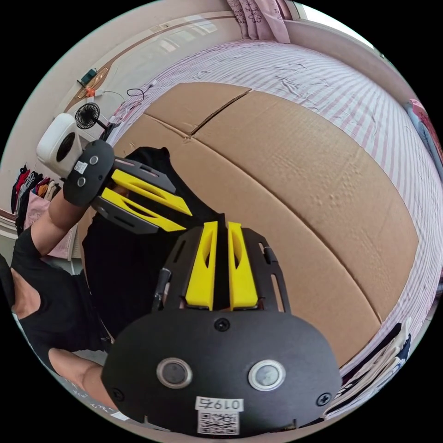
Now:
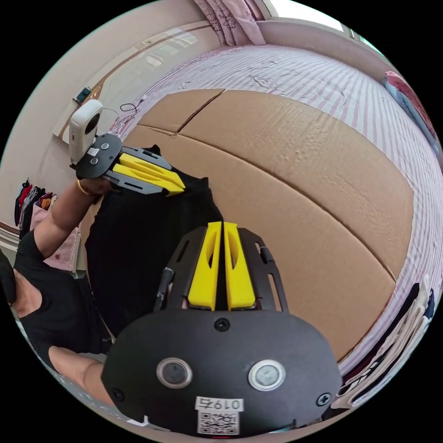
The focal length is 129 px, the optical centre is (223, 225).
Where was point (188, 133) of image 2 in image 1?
[205, 139]
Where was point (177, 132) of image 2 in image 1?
[192, 134]
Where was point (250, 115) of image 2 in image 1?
[283, 133]
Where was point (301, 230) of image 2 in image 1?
[317, 284]
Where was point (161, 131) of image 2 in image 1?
[172, 129]
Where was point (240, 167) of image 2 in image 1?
[268, 204]
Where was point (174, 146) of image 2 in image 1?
[187, 154]
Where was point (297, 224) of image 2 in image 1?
[315, 278]
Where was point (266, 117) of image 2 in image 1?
[302, 141]
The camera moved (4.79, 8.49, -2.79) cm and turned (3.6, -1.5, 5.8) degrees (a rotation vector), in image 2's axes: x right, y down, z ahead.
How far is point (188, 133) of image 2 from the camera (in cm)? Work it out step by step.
In image 1: (205, 139)
Lens distortion: too large to triangulate
Estimated depth ≈ 32.5 cm
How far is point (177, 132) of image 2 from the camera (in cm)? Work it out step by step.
In image 1: (192, 134)
Lens distortion: too large to triangulate
Estimated depth ≈ 34.5 cm
